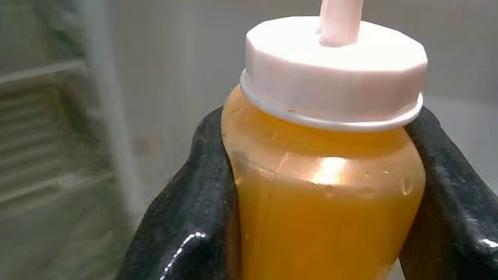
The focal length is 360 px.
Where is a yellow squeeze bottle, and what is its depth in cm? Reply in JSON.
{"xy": [327, 165], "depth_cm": 5.8}
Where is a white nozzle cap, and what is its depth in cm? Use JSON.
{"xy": [335, 70], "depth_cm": 5.5}
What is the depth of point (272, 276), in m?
0.068
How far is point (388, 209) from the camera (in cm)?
6.0
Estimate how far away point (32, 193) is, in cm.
46.1
